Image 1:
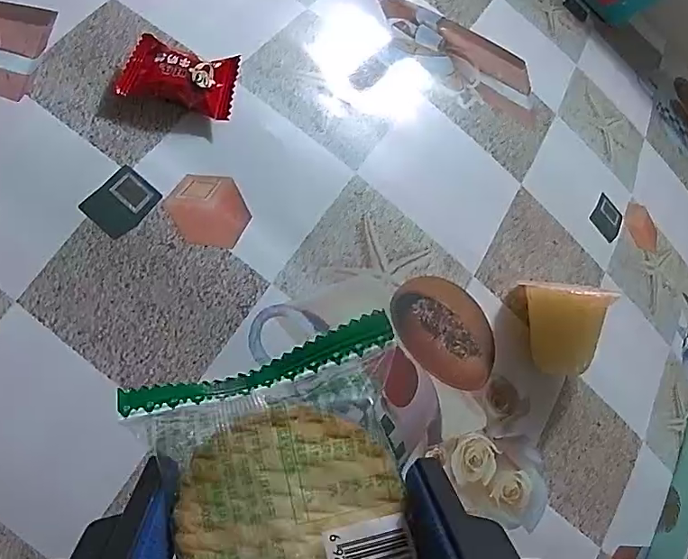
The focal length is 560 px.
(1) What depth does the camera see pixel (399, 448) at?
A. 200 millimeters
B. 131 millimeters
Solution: A
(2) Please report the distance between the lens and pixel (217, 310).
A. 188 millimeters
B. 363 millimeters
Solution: A
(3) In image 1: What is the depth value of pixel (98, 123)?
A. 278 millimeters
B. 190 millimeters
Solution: B
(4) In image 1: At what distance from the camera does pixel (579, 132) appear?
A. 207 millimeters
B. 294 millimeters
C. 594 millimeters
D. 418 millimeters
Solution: B
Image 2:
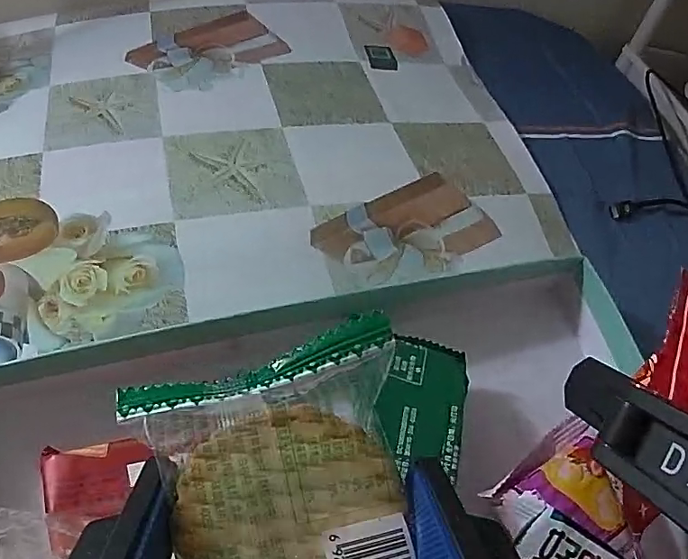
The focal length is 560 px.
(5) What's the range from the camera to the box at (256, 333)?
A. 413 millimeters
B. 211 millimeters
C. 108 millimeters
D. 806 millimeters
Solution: B
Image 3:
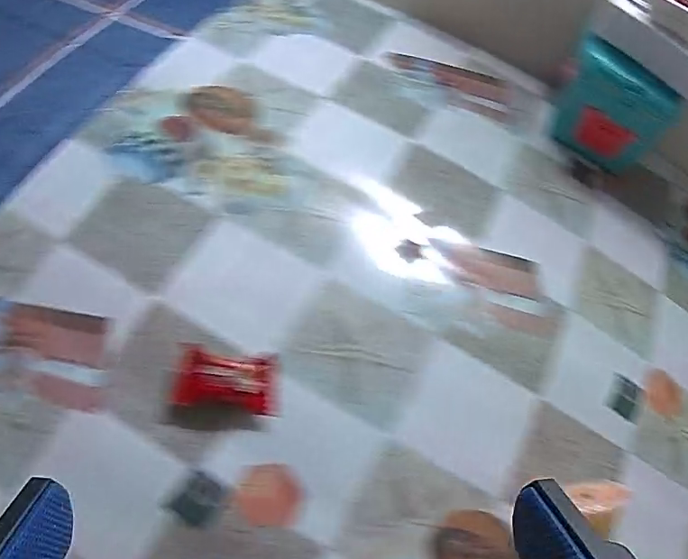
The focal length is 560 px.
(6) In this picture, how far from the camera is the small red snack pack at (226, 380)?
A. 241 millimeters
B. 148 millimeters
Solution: A
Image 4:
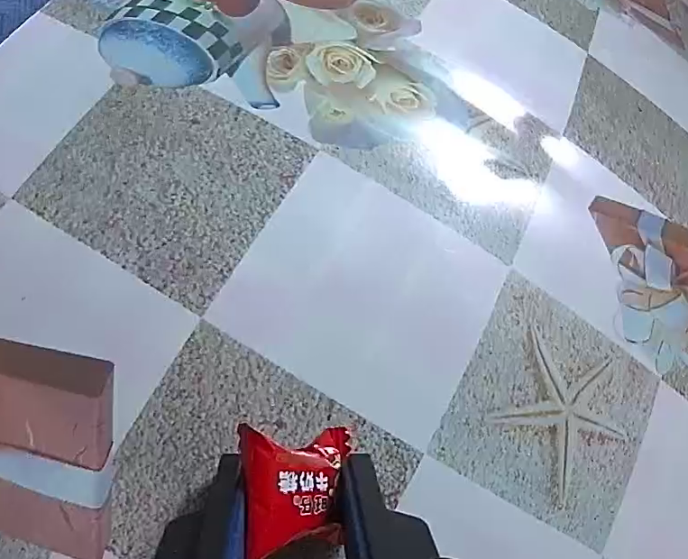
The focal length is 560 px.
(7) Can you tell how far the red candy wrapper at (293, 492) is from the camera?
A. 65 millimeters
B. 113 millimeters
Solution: B
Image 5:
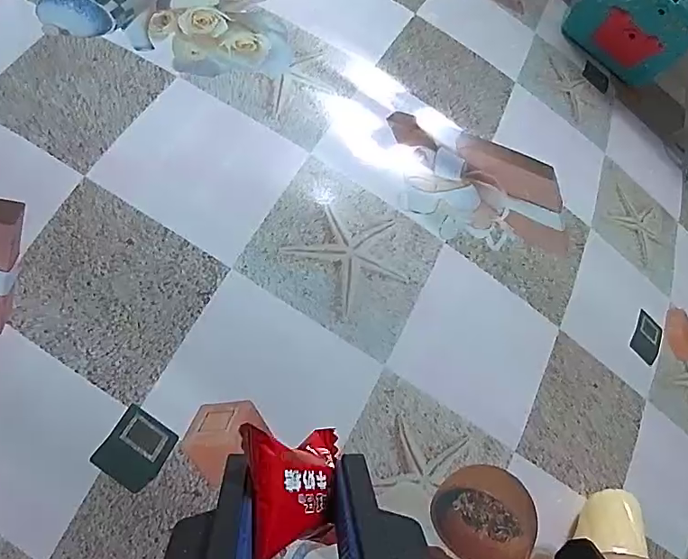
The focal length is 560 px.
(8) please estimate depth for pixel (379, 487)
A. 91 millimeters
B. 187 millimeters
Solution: B
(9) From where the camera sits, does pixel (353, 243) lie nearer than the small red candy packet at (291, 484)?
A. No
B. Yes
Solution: A
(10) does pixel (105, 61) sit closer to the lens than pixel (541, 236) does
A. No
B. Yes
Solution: B
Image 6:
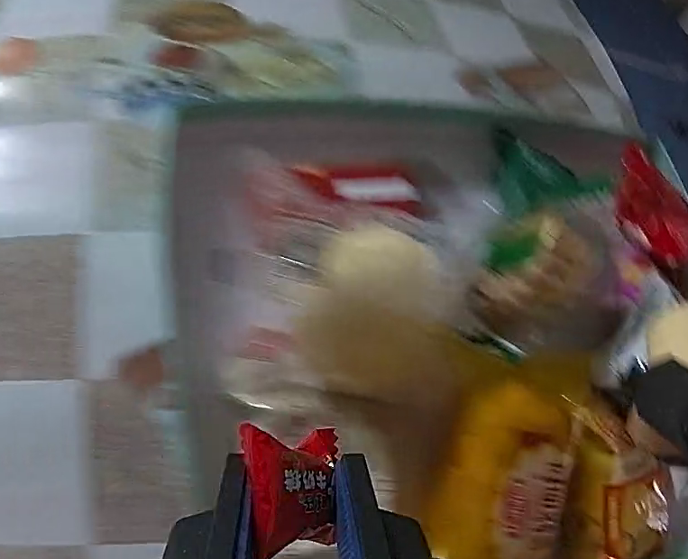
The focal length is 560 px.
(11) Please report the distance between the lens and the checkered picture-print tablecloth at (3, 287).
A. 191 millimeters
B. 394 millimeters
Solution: A
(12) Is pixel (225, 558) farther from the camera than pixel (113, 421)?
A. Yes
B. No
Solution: B
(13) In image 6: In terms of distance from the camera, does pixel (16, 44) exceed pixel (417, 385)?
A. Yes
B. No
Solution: A
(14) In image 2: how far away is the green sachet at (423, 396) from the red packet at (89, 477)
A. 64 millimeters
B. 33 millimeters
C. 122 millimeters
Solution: C
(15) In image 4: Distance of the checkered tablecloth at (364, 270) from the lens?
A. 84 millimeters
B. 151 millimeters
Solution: B
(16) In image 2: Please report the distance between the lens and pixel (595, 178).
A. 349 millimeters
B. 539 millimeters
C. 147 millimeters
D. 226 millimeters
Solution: A
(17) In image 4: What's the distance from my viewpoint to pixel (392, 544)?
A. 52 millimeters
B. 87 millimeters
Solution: B
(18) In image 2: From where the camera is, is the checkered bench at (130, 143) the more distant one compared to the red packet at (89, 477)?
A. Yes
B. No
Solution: A
